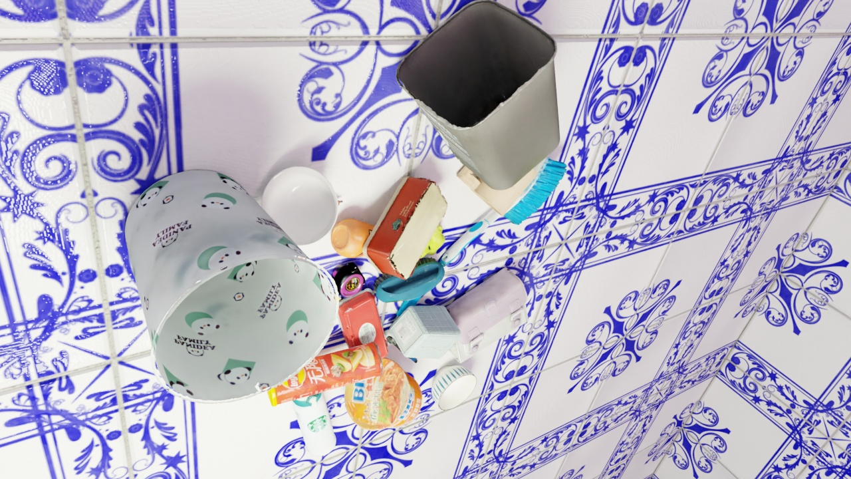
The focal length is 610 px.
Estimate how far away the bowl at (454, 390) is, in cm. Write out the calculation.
Edge pixels: (450, 365), (450, 409)
True span across the view: about 10.9 cm
Span in the image = 409 - 365 = 44 px
Depth = focal length * true span / span in the image = 610 * 10.9 / 44 = 151.1 cm
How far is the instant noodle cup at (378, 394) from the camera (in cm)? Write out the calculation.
Edge pixels: (353, 421), (413, 377)
True span across the view: about 16.0 cm
Span in the image = sqrt((413 - 353)^2 + (421 - 377)^2) = 74 px
Depth = focal length * true span / span in the image = 610 * 16.0 / 74 = 131.9 cm
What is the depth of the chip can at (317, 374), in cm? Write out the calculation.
Edge pixels: (267, 391), (381, 358)
True span across the view: about 22.4 cm
Span in the image = sqrt((381 - 267)^2 + (391 - 358)^2) = 119 px
Depth = focal length * true span / span in the image = 610 * 22.4 / 119 = 114.8 cm
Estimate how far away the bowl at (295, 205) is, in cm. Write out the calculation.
Edge pixels: (274, 175), (329, 232)
True span across the view: about 12.1 cm
Span in the image = sqrt((329 - 274)^2 + (232 - 175)^2) = 79 px
Depth = focal length * true span / span in the image = 610 * 12.1 / 79 = 93.4 cm
